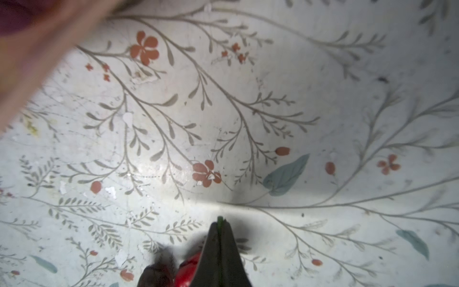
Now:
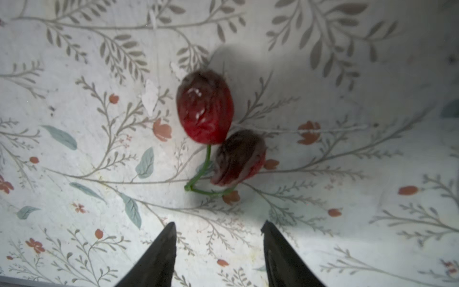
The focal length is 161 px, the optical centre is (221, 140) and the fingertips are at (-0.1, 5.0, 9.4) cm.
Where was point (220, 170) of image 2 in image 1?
out of view
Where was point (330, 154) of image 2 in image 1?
out of view
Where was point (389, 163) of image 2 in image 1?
out of view
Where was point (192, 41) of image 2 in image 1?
[153, 238]
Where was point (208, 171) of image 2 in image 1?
out of view
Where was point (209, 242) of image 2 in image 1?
out of view
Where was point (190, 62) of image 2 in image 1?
[151, 248]
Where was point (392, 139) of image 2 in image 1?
out of view
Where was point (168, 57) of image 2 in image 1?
[137, 242]
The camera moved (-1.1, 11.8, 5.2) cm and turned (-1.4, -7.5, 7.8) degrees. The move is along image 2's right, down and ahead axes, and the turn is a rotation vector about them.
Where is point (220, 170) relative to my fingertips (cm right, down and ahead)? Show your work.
Match in image 1: out of view, so can't triangulate
Depth ≈ 7.6 cm
Right of the camera = (x - centre x) * depth / focal length = (220 - 221) * 7.6 / 161 = 0.0 cm
Down from the camera = (y - centre y) * depth / focal length = (170 - 140) * 7.6 / 161 = 1.4 cm
From the fingertips = (right, down, depth) - fingertips = (0.0, 1.4, 7.6) - (-0.1, 5.0, 9.4) = (0.1, -3.6, -1.8) cm
Between the fingers? no
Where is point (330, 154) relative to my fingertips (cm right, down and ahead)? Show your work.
Match in image 1: out of view, so can't triangulate
Depth ≈ 8.5 cm
Right of the camera = (x - centre x) * depth / focal length = (330 - 221) * 8.5 / 161 = 5.8 cm
Down from the camera = (y - centre y) * depth / focal length = (154 - 140) * 8.5 / 161 = 0.7 cm
From the fingertips = (right, down, depth) - fingertips = (5.8, 0.7, 8.5) - (-0.1, 5.0, 9.4) = (5.9, -4.3, -0.9) cm
Between the fingers? no
